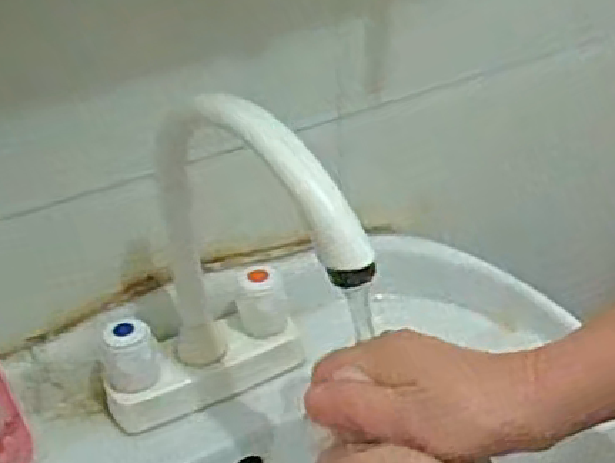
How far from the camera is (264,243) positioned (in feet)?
2.30

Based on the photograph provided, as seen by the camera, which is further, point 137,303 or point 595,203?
point 595,203

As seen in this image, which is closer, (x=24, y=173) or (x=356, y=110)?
(x=24, y=173)

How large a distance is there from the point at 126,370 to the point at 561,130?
0.44m

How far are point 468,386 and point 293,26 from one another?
0.992 ft

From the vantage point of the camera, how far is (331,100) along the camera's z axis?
66.2cm

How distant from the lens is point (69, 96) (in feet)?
1.83

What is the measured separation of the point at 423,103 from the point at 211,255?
0.20 m

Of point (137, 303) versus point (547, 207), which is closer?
point (137, 303)

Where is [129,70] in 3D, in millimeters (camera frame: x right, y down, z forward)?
(-113, -101, 573)

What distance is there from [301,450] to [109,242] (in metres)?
0.20

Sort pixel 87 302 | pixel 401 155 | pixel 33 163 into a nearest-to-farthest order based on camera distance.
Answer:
pixel 33 163 < pixel 87 302 < pixel 401 155

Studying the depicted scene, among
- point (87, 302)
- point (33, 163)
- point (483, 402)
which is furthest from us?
point (87, 302)

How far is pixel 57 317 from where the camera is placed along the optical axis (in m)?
0.64

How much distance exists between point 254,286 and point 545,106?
1.049 ft

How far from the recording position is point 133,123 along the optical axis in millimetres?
591

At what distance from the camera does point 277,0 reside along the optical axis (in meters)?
0.60

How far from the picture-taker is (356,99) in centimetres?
67.2

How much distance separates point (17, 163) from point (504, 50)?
387 mm

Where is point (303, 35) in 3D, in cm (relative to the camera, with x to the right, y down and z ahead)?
(-0.3, -13.6, 62.3)

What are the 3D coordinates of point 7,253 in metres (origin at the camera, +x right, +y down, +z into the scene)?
(-0.199, 0.015, 0.600)

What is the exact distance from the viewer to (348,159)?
693 millimetres

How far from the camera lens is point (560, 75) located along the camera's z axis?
0.77m
